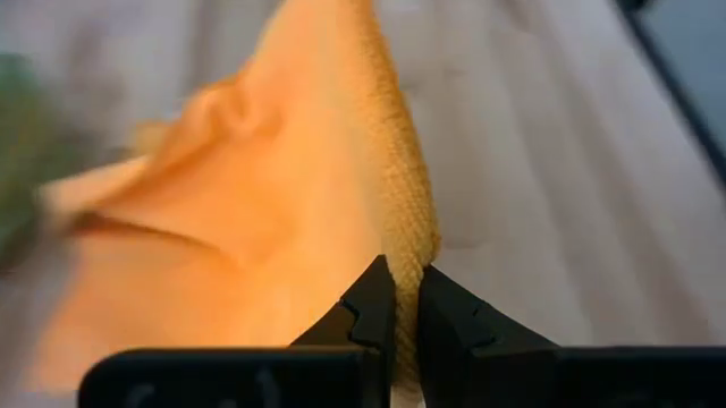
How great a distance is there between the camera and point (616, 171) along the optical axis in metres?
0.275

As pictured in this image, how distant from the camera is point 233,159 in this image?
0.735 feet

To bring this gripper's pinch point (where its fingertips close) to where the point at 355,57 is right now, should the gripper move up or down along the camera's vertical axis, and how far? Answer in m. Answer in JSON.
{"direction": "up", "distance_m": 0.063}

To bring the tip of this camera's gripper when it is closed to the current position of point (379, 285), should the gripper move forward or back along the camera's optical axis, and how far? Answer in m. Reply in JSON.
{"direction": "back", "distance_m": 0.025}

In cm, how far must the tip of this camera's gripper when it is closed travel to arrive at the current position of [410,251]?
2.2

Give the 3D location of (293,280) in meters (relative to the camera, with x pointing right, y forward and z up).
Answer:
(-0.041, 0.206, -0.041)

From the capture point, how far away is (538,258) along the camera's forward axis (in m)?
0.244

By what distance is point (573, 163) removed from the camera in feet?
0.909

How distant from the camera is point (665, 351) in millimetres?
35

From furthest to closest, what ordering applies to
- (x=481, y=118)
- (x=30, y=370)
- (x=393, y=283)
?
(x=481, y=118) → (x=30, y=370) → (x=393, y=283)

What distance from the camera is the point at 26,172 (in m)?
0.230

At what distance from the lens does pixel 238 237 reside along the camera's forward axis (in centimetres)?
22.4

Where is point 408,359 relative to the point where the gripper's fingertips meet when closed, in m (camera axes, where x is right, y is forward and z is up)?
(0.000, -0.026, -0.016)

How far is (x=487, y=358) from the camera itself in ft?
0.165

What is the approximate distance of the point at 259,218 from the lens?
8.82 inches

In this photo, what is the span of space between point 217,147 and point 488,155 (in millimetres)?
191

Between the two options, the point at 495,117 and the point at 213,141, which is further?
the point at 495,117

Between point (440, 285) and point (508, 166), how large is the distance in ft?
0.709

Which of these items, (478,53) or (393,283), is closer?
(393,283)

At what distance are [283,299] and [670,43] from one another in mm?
414

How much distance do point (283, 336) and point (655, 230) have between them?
0.260 meters

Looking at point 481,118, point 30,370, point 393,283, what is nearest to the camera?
point 393,283

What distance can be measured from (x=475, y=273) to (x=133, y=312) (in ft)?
0.692

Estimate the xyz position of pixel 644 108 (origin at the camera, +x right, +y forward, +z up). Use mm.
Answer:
(233, 303, 83)

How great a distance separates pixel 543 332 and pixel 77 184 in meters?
0.294

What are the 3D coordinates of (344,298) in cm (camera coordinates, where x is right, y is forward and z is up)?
(-0.5, 7.7, -1.9)

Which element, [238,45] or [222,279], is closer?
[222,279]
